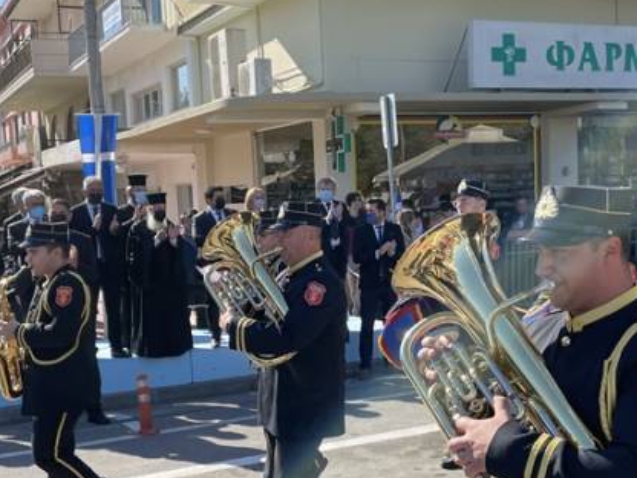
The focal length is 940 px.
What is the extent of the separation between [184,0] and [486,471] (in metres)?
20.6

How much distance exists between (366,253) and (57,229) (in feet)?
18.8

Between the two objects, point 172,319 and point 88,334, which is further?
point 172,319

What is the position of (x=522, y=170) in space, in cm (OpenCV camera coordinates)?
(398, -132, 1824)

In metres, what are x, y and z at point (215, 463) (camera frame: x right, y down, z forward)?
(-0.81, 1.75, 7.34)

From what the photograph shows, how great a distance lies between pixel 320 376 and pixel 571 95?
13.1m

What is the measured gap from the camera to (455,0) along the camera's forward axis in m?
17.4

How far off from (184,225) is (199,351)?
3927mm

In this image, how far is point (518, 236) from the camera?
2.65m

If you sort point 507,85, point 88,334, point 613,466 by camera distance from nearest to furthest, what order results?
1. point 613,466
2. point 88,334
3. point 507,85

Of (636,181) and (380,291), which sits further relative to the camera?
(636,181)

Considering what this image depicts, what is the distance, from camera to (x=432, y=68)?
17.2m

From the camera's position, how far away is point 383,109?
12.1 metres

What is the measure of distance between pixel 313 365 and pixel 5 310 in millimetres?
2699

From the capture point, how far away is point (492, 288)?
235cm

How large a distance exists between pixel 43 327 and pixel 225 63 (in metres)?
14.4

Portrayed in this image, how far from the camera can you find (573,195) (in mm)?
2401

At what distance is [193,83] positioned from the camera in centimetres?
2188

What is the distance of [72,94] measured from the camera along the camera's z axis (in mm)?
31704

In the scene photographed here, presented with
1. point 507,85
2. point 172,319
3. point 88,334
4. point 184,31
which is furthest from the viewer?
point 184,31

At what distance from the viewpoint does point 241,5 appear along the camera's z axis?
18.7 m

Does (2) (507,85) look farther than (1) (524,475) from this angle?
Yes

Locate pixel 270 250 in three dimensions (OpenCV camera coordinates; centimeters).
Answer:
(-28, 7, 549)
